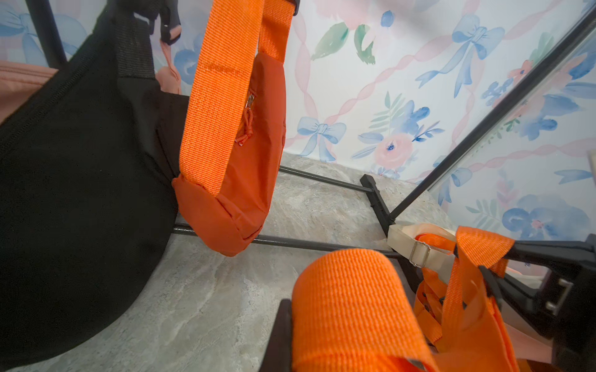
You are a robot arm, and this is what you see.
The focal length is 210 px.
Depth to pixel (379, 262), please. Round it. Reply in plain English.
Around 8 cm.
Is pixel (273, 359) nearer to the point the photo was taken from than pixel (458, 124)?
Yep
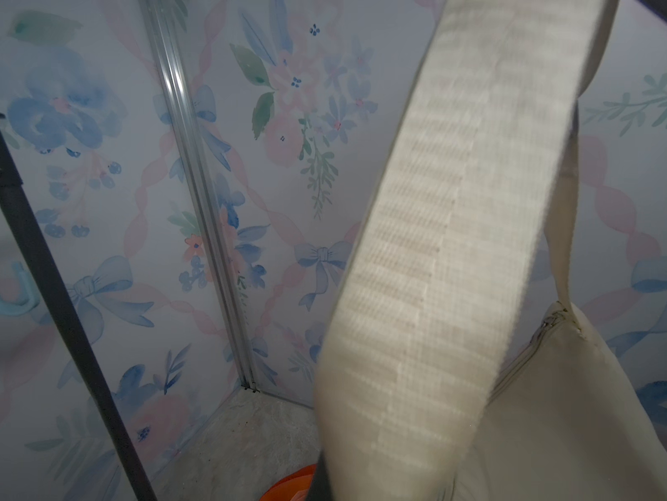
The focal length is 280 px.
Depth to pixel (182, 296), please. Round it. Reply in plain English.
Around 65 cm.
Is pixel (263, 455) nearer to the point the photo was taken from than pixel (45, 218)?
Nope
